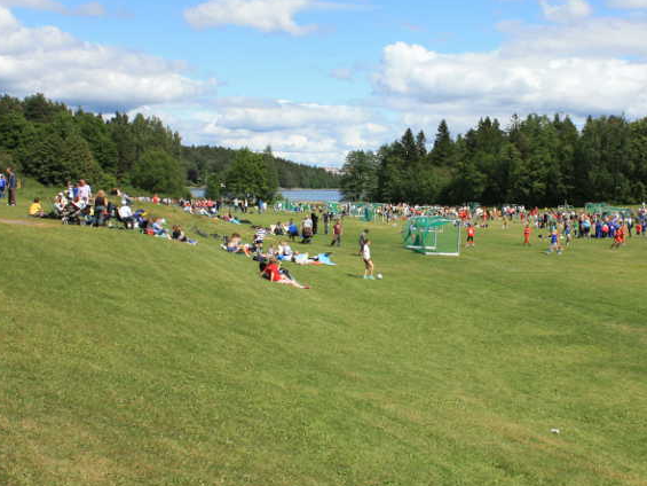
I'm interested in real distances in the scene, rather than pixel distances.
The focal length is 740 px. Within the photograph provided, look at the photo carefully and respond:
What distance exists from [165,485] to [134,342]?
228 inches

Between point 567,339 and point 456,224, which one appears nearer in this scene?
point 567,339

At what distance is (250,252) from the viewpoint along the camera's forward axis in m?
31.5

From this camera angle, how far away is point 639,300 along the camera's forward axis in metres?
25.7

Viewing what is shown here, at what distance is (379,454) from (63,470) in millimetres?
4013

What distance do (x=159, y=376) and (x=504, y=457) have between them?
214 inches

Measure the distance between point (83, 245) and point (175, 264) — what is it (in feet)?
8.42

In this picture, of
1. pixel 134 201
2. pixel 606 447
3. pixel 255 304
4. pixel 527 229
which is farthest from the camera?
pixel 134 201

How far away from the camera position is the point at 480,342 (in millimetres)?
19164

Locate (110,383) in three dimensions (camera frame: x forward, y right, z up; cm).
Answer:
(1108, -302, -201)

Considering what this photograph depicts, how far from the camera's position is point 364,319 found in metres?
20.7

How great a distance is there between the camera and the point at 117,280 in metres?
18.1

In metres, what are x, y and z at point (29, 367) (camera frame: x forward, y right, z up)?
(10.99, -4.10, -1.74)

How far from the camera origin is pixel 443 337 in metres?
19.4

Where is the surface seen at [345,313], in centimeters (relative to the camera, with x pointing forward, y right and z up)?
(2106, 65, -200)

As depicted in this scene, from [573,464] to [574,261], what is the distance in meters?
30.0

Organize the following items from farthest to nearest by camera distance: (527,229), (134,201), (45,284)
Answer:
(134,201) > (527,229) > (45,284)

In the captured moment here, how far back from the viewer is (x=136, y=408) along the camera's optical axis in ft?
33.8

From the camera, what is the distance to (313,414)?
11354 mm

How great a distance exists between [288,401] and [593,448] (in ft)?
16.1

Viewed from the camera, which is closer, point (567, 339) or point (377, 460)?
point (377, 460)

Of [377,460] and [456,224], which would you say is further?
[456,224]

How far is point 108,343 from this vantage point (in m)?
13.1
